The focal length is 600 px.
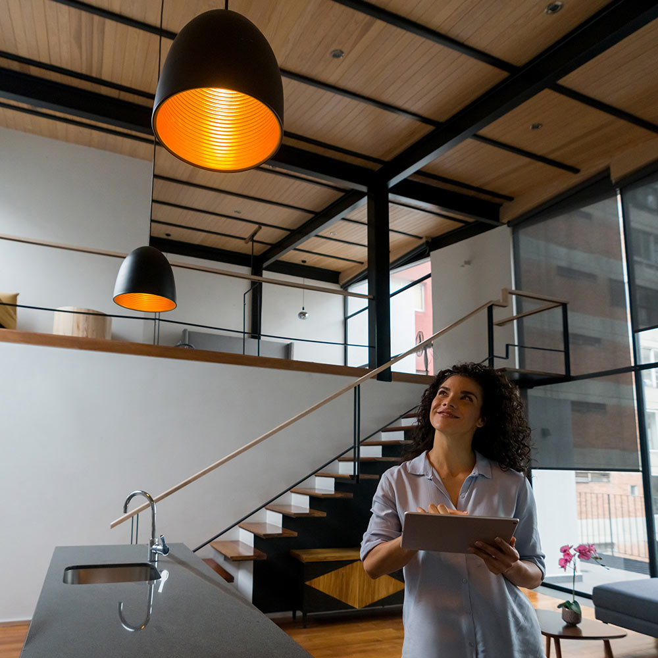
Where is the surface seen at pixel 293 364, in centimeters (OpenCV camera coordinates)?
(-36, 36, 607)

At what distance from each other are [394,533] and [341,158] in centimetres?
515

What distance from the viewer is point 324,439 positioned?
608cm

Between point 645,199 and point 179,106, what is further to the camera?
point 645,199

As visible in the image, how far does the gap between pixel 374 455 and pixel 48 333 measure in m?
3.34

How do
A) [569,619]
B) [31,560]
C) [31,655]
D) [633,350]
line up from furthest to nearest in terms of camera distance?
1. [633,350]
2. [31,560]
3. [569,619]
4. [31,655]

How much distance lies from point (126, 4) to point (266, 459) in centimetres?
393

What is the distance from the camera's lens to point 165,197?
7.77 m

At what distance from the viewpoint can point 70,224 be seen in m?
6.12

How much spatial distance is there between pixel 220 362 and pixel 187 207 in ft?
10.5

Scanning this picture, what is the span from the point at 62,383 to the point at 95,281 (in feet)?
4.63

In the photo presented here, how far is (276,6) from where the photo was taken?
4.13 metres

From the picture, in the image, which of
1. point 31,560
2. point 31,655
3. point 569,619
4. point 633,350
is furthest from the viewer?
point 633,350

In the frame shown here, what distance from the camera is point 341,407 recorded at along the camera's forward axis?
627cm

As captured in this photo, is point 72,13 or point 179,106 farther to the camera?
point 72,13

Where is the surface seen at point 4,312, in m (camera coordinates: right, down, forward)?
(-2.90, -0.14, 5.37)

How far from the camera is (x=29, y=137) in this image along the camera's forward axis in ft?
20.1

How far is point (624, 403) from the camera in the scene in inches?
228

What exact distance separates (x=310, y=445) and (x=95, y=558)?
336 centimetres

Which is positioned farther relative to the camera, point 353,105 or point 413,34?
point 353,105

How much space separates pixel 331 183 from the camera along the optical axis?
7.00m

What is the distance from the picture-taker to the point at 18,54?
4.79 meters

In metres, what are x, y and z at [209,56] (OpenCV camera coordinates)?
(-0.30, -0.69, 1.52)
